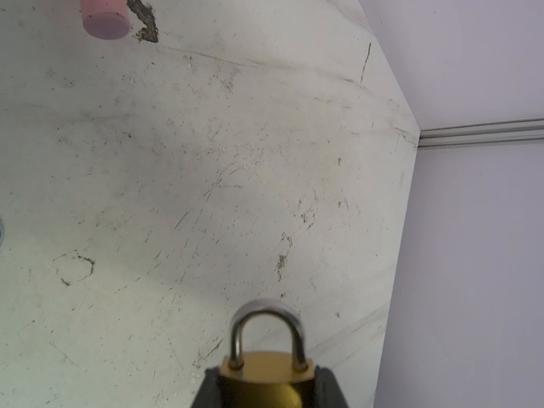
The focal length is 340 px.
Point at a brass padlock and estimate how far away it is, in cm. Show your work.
Position in the image: (264, 379)
Endpoints: (219, 380), (313, 380)
Size in the image = 313 - 219 = 94 px
Physical size ≈ 2.3 cm
Distance from the camera = focal length × physical size / size in the image = 340 × 2.3 / 94 = 8.3 cm
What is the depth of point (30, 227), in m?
0.201
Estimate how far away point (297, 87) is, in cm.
39.5
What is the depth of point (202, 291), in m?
0.299
